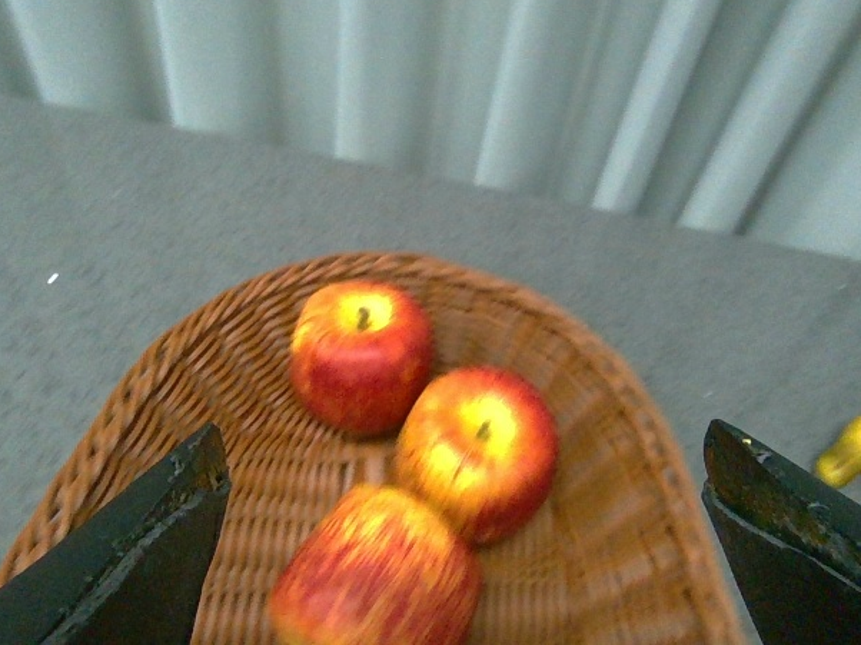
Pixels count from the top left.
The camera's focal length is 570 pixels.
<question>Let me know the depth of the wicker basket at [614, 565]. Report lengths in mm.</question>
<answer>231 mm.</answer>
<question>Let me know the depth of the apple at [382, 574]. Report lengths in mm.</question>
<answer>179 mm.</answer>
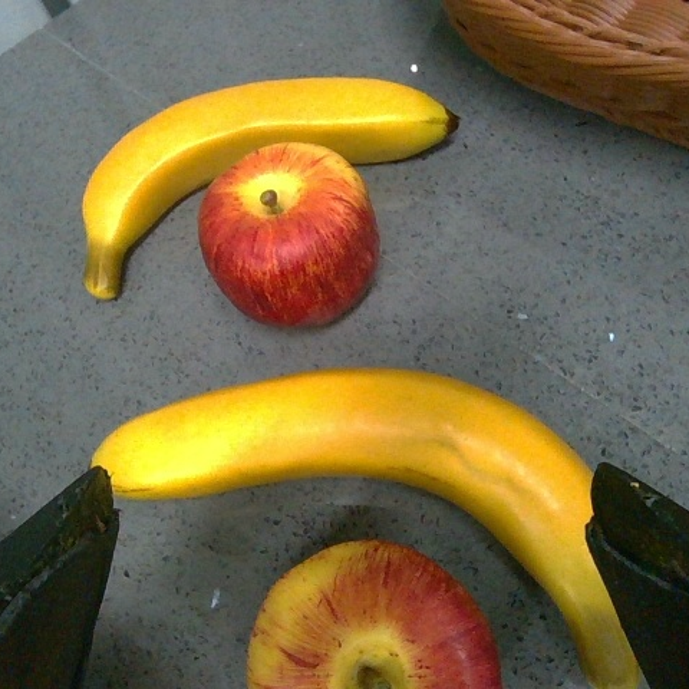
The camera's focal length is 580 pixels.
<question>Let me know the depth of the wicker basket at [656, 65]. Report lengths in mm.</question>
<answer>223 mm.</answer>
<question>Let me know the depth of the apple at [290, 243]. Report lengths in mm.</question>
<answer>201 mm.</answer>
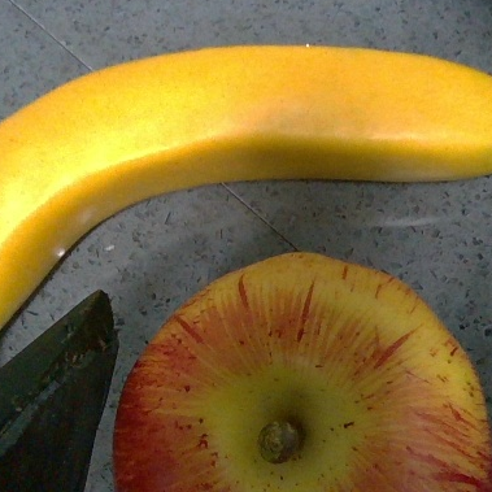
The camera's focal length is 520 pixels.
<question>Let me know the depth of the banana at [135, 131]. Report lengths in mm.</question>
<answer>138 mm.</answer>
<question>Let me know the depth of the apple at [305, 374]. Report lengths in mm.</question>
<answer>81 mm.</answer>
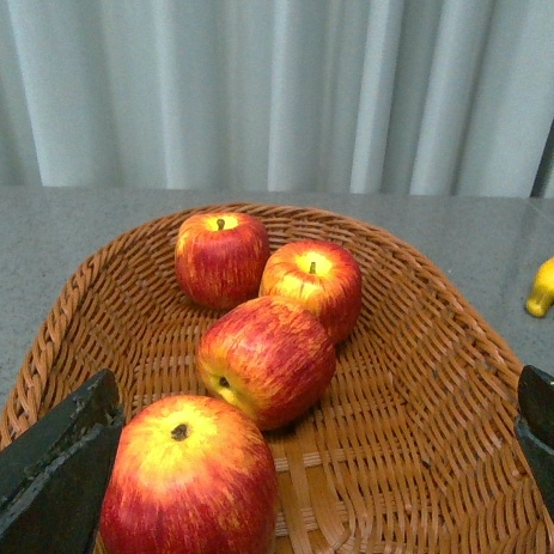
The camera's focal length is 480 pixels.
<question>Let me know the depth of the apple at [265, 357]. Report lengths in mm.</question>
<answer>232 mm.</answer>
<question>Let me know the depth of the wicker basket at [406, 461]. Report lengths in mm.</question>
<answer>248 mm.</answer>
